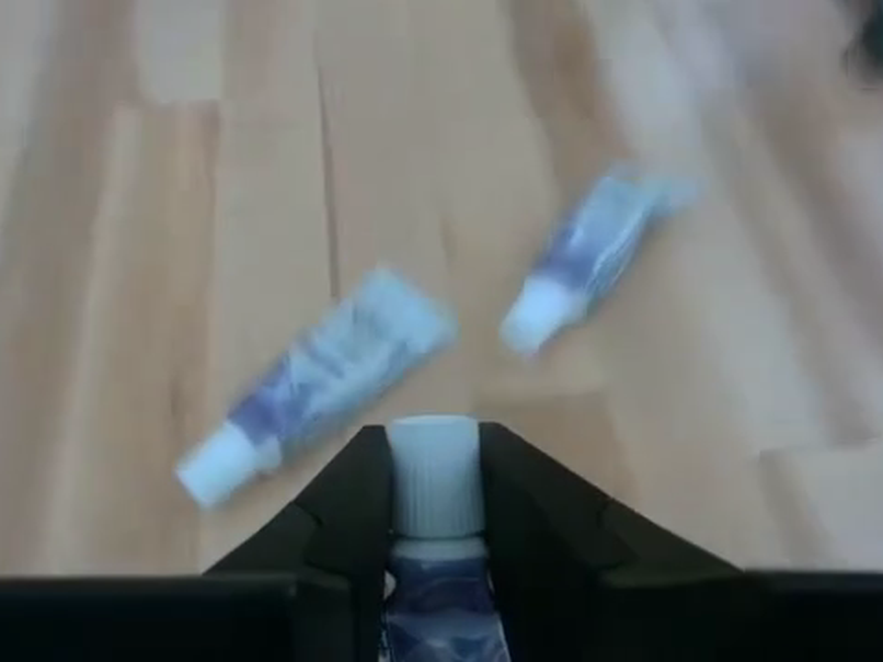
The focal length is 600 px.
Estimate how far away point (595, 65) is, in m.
0.278
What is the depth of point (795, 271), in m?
0.227
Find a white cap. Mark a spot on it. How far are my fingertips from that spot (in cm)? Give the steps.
Where the fingertips would meet: at (436, 441), depth ≈ 11.0 cm
White cap: at (433, 462), depth ≈ 9.5 cm
Ahead = object depth - fingertip depth = 9.5 - 11.0 = -1.5 cm
Right of the fingertips ≈ -0.2 cm
Down from the fingertips ≈ 0.1 cm
Total distance = √(ahead² + right² + down²) = √((-1.5)² + (-0.2)² + 0.1²) = 1.5 cm
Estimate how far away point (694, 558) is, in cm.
6.1
